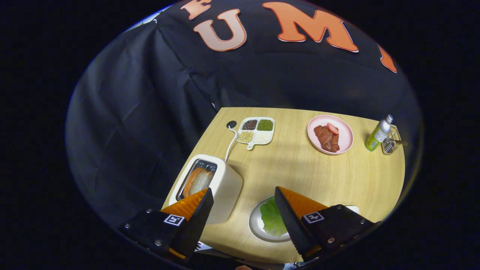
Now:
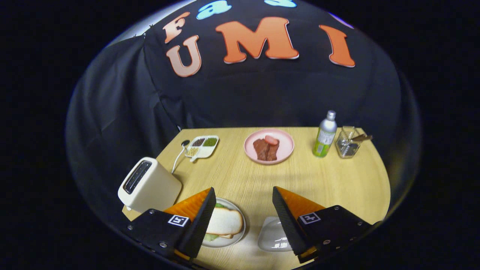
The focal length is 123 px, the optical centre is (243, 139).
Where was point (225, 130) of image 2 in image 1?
[277, 111]
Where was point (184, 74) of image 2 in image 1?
[221, 49]
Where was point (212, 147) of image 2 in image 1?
[270, 132]
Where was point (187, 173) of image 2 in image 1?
[245, 164]
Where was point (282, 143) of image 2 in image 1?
[342, 133]
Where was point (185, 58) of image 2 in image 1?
[222, 32]
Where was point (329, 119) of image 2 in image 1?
[387, 121]
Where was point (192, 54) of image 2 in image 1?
[233, 28]
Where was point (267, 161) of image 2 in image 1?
[332, 151]
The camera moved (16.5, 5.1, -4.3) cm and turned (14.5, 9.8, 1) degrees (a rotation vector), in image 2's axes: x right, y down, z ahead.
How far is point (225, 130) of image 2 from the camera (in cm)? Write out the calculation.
Match in image 1: (277, 111)
Lens distortion: too large to triangulate
Depth ≈ 68.1 cm
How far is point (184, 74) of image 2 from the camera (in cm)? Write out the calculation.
Match in image 1: (221, 49)
Lens distortion: too large to triangulate
Depth ≈ 61.8 cm
